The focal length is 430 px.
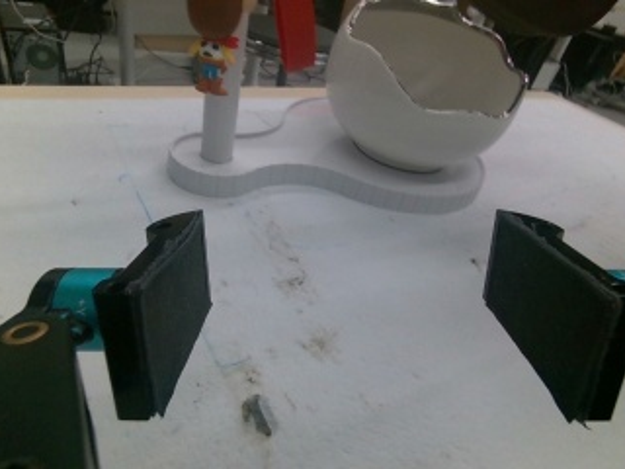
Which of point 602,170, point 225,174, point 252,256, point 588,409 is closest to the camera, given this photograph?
point 588,409

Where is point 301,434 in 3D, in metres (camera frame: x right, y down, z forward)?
(-0.004, 0.073, 0.153)

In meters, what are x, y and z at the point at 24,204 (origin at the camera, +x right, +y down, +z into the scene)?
(-0.149, -0.016, 0.217)

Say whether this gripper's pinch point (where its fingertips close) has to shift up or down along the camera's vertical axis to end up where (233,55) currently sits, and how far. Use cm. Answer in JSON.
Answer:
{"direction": "up", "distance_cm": 9.4}

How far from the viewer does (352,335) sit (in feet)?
0.641

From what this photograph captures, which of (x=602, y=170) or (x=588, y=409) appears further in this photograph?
(x=602, y=170)

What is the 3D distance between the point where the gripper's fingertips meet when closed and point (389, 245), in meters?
0.148

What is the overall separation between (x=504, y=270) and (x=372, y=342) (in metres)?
0.107

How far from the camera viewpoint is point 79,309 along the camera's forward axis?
7.5 centimetres

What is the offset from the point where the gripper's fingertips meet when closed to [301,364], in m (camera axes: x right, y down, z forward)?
(-0.014, 0.047, 0.063)

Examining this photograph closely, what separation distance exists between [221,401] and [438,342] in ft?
0.346

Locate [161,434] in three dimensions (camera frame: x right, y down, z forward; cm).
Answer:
(-5.1, 6.8, 14.3)

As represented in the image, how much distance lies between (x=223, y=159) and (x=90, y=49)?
2323mm

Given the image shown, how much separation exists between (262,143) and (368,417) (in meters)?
0.198

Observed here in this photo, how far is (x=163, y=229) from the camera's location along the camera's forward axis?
9.1 centimetres

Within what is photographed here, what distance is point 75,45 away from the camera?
2134 millimetres

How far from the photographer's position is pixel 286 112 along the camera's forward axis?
13.95 inches

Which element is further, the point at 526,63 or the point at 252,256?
the point at 526,63

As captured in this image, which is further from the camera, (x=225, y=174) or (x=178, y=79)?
(x=178, y=79)

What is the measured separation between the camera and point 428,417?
170mm

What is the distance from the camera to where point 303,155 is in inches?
11.60

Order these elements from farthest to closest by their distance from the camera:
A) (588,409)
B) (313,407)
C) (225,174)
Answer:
(225,174) → (313,407) → (588,409)

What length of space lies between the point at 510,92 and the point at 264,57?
89.9cm

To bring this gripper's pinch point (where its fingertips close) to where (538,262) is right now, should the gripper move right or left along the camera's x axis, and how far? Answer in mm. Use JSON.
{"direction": "right", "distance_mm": 37}

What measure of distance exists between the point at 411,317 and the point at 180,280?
15.3cm

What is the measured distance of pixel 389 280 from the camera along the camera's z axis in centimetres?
23.2

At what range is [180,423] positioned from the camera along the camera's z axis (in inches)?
5.79
